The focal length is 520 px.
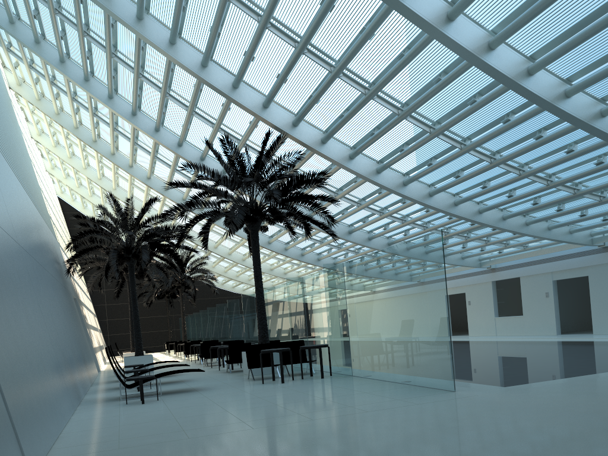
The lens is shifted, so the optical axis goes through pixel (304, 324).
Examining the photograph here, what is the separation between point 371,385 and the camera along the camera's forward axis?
1004 cm

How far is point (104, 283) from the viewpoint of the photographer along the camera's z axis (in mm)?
41956

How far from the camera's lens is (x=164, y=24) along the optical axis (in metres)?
13.7

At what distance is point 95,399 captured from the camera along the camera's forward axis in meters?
11.6

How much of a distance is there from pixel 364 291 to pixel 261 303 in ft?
14.6

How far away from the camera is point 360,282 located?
1132cm

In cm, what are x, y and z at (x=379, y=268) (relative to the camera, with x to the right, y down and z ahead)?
(153, -112, 1043)

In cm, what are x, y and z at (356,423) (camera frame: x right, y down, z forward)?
(66, 124, 647)

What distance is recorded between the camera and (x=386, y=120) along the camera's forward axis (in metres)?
13.6

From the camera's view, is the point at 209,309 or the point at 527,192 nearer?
the point at 527,192

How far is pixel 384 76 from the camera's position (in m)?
11.5

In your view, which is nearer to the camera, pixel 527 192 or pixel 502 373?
pixel 502 373

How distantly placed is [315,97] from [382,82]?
2.15 metres

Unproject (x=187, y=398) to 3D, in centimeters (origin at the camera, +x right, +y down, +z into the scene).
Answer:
(-233, 149, 1037)

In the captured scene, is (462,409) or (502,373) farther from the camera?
(502,373)

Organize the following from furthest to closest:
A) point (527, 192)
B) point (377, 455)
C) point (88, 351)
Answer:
point (88, 351) → point (527, 192) → point (377, 455)

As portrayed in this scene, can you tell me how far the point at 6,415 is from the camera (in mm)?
4980

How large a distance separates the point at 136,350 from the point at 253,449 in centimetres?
1471

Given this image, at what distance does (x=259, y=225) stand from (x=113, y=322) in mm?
30762

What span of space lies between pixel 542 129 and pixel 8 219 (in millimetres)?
11507

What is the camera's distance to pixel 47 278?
12677 millimetres

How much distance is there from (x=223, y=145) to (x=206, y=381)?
6.80 metres

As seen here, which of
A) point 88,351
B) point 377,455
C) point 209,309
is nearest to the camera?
point 377,455
